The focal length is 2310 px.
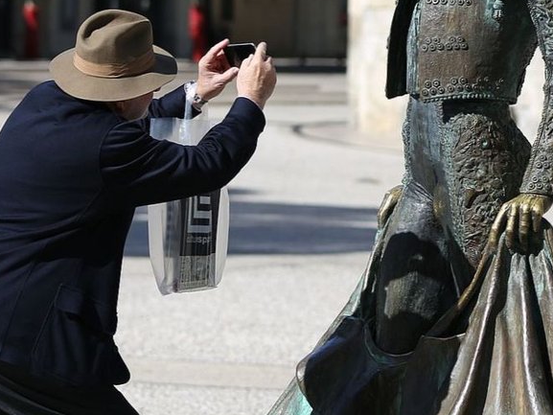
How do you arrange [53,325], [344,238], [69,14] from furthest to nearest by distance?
[69,14], [344,238], [53,325]

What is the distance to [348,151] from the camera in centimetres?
2711

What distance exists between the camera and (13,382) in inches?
221

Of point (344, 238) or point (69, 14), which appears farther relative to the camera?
point (69, 14)

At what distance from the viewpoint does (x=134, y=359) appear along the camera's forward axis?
36.9 ft

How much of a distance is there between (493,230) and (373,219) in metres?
12.7

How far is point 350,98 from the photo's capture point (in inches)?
1234

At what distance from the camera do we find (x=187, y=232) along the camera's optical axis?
5.95 metres

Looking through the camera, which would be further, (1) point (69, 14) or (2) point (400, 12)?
(1) point (69, 14)

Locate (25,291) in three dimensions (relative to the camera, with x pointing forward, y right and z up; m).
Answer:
(5.58, -0.60, -0.20)

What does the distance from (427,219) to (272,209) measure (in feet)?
43.9

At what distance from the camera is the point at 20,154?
18.6 ft

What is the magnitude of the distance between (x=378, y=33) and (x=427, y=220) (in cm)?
2496

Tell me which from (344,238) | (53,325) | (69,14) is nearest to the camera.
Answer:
(53,325)

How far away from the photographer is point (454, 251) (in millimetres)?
6133

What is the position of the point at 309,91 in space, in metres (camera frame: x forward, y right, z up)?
(43.26, 0.61, 2.17)

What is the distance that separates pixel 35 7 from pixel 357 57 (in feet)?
87.5

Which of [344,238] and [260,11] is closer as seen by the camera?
[344,238]

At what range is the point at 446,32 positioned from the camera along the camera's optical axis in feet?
19.9

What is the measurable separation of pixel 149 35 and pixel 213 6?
64148mm

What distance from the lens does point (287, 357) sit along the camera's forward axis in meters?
11.2

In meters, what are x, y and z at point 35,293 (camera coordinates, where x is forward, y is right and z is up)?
(5.58, -0.57, -0.21)

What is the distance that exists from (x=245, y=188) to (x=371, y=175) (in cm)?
208
